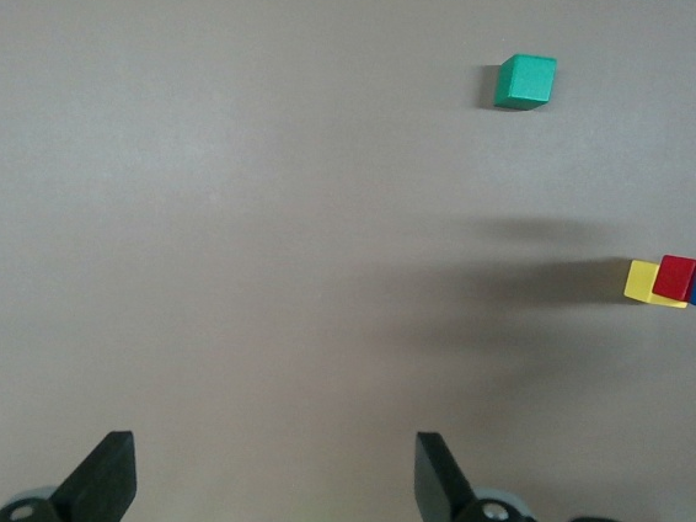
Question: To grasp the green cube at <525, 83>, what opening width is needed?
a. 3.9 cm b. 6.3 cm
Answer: b. 6.3 cm

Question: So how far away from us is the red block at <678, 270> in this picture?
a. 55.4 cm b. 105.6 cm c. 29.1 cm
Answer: a. 55.4 cm

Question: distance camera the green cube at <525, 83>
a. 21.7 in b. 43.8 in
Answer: a. 21.7 in

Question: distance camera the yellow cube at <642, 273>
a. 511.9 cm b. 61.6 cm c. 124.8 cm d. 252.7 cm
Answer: b. 61.6 cm

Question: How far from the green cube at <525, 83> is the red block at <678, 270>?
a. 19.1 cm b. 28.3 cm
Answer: b. 28.3 cm

